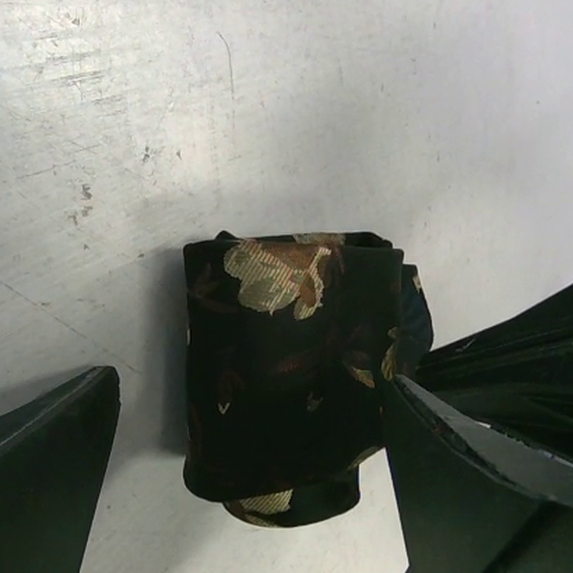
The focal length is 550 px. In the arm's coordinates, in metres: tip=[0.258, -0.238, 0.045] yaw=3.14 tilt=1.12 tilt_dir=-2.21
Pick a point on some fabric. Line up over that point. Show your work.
Fabric: pixel (305, 320)
Where the gripper would land: (248, 383)
Gap right in the image ≈ 0.008 m
Gap up in the image ≈ 0.018 m
Image right, in the arm's axes = (cos(yaw), sin(yaw)) = (cos(3.14), sin(3.14)) = (-1.000, 0.002)
Image up, in the arm's axes = (-sin(yaw), cos(yaw)) = (-0.002, -1.000)
Move = gap right × image right + gap up × image up = 0.008 × (-1.000, 0.002) + 0.018 × (-0.002, -1.000) = (-0.008, -0.018) m
Target = tip + move = (0.258, -0.238) + (-0.008, -0.018) = (0.250, -0.256) m
Distance to move = √((-0.008)² + (-0.018)²) = 0.01970 m
Lined up to begin with (within 0.02 m)? 0.01970 < 0.02, so yes
